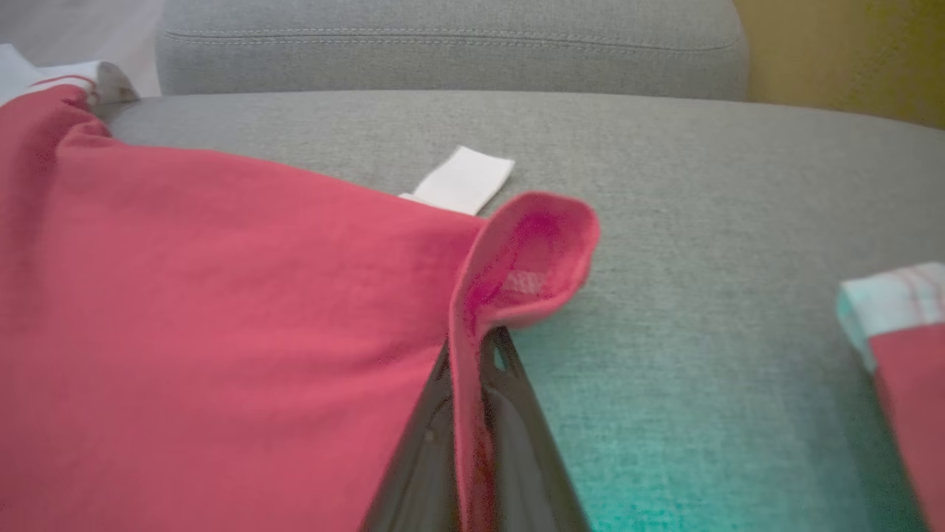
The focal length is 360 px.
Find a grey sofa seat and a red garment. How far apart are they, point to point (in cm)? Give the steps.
Grey sofa seat: pixel (615, 46), depth ≈ 29.3 cm
Red garment: pixel (234, 300), depth ≈ 10.1 cm
Difference in the image plane ≈ 27.6 cm
Depth difference = 29.3 − 10.1 = 19.2 cm
Distance = √(difference in the image plane² + depth difference²) = √(27.6² + 19.2²) = 33.6 cm
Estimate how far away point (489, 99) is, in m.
0.173
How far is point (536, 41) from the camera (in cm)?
28.9
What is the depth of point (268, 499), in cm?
7.7
